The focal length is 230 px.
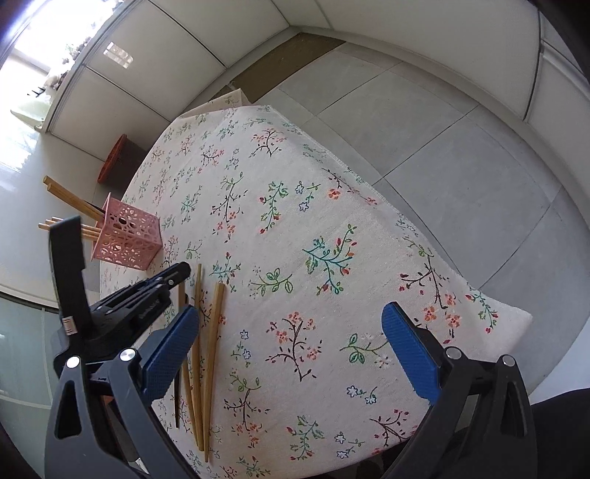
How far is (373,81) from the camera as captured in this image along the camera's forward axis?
523 mm

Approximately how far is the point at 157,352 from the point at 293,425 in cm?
14.7

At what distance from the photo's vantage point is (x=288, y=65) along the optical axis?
75.4 cm

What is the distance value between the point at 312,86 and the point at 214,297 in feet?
2.423

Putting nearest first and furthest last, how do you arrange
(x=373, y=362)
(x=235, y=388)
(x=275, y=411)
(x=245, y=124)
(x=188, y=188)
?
1. (x=373, y=362)
2. (x=275, y=411)
3. (x=235, y=388)
4. (x=245, y=124)
5. (x=188, y=188)

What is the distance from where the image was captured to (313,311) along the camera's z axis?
0.558ft

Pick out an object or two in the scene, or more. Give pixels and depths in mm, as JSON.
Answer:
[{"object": "grey tiled floor", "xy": [460, 147], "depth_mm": 366}, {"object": "holder", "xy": [127, 240], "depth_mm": 262}, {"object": "loose chopsticks", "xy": [212, 349], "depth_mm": 206}]

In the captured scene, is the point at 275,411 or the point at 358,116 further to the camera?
the point at 358,116

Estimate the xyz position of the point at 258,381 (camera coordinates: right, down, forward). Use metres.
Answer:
(-0.029, 0.123, 0.175)

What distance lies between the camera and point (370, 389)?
0.131 metres

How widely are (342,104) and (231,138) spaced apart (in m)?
0.428

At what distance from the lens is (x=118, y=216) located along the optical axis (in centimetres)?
25.5

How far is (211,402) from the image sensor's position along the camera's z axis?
0.192 meters

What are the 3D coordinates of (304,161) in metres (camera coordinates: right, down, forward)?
(0.013, -0.080, 0.214)

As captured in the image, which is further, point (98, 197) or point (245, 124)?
point (98, 197)

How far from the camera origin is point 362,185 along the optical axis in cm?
21.8

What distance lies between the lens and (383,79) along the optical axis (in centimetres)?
50.9

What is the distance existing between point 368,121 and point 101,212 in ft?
1.955
